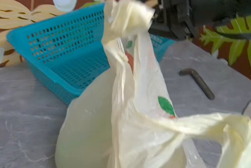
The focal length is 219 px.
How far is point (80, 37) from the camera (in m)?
0.630
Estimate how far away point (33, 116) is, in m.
0.474
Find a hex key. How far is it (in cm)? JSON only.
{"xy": [198, 81], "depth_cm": 62.4}
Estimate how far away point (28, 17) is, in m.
0.570
